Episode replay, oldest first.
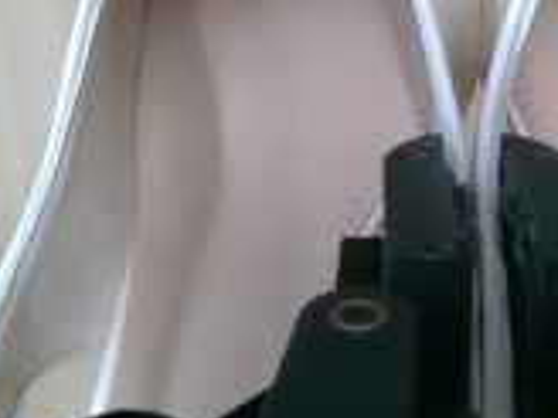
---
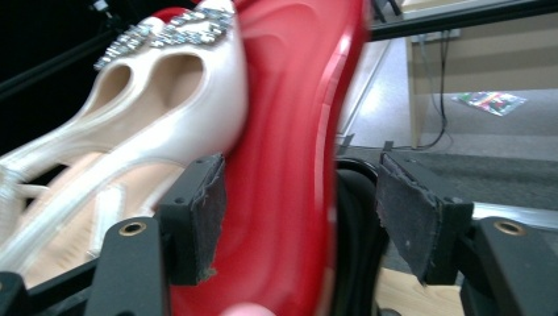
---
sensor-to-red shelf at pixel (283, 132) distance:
18.3 centimeters.
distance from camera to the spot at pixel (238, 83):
18.4 centimeters.
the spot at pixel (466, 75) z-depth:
129.6 centimeters.
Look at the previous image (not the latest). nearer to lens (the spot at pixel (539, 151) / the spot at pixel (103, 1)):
The spot at pixel (539, 151).
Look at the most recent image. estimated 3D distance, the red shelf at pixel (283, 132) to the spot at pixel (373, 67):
271.0 centimeters.
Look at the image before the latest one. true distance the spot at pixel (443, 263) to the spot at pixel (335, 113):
9.3 centimeters.
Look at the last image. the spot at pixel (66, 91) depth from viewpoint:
99.4 centimeters.
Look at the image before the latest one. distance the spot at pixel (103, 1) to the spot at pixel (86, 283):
5.8 centimeters.
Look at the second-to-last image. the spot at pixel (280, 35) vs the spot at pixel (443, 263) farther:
The spot at pixel (280, 35).
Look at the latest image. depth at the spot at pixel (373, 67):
262.0 centimeters.
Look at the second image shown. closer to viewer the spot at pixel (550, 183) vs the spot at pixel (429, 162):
The spot at pixel (550, 183).
